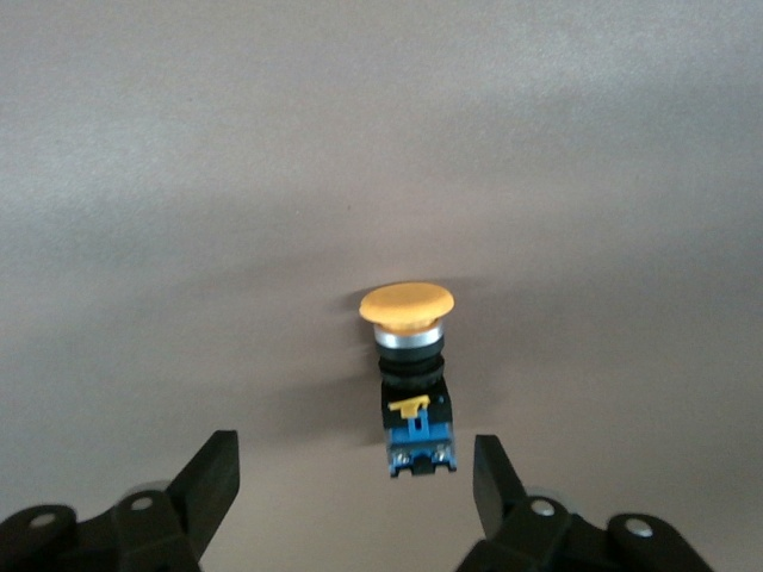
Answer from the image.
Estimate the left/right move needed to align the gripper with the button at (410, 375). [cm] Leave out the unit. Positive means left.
-2.1

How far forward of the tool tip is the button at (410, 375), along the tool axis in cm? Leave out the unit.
2.8

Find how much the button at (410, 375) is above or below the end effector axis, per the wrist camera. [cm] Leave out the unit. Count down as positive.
-2.5

